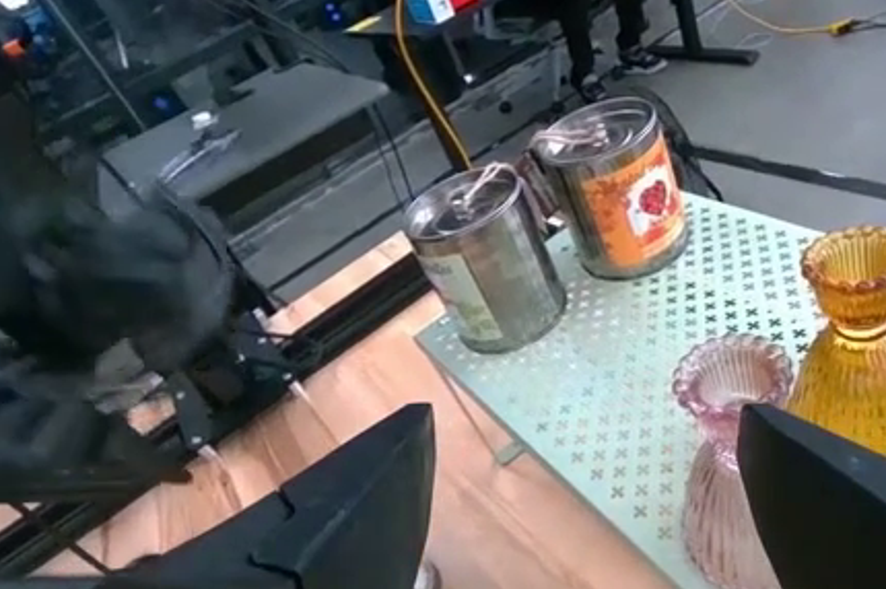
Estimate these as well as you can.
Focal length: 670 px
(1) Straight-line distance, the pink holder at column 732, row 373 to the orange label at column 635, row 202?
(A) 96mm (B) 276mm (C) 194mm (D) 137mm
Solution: C
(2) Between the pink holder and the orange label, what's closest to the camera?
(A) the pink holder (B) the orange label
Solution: A
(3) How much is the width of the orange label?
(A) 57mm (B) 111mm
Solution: A
